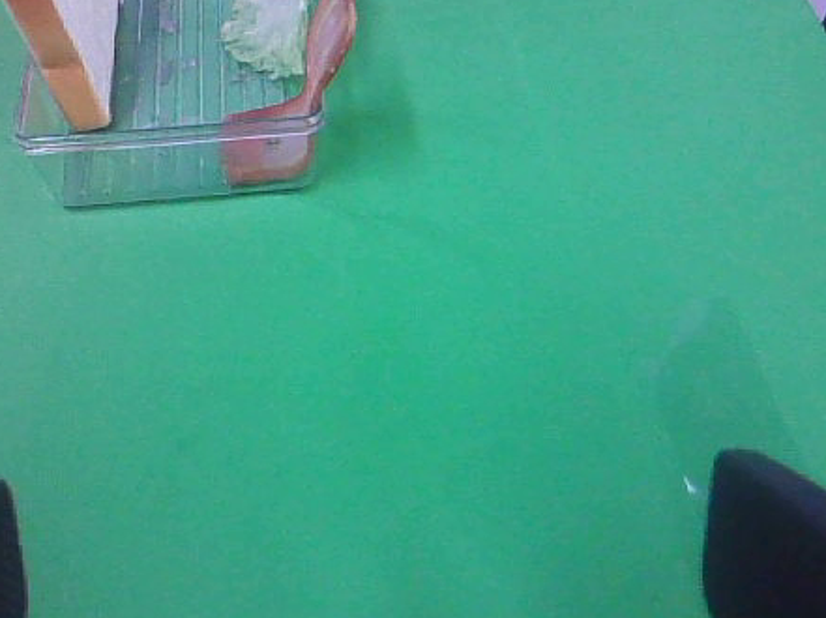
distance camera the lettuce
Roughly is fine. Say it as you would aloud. Fifty centimetres.
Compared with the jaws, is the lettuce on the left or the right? Left.
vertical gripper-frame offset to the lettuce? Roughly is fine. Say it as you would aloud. Two centimetres up.
